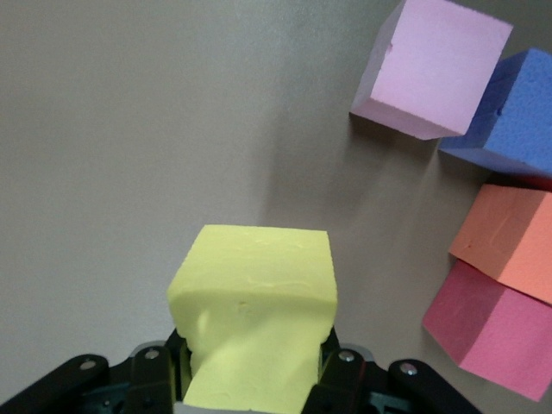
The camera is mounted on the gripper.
Input: Camera distance of the surface at (529, 360) in millimeters? Answer in JSON.
Output: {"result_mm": 213}
Input: Camera distance of the surface at (159, 325) in millimeters? Answer in JSON.
Output: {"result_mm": 279}
Input: Camera distance of the surface at (280, 191) in millimeters? Answer in JSON.
Output: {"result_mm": 256}
Input: Camera distance of the surface at (276, 354) in millimeters? Answer in JSON.
Output: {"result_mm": 125}
Input: Camera distance of the surface at (136, 338) in millimeters? Answer in JSON.
Output: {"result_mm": 282}
Input: Camera distance of the surface at (103, 262) in millimeters? Answer in JSON.
Output: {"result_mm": 270}
Input: Could you estimate how far the surface at (292, 259) is from the camera in millimeters? Answer in JSON.
Output: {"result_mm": 137}
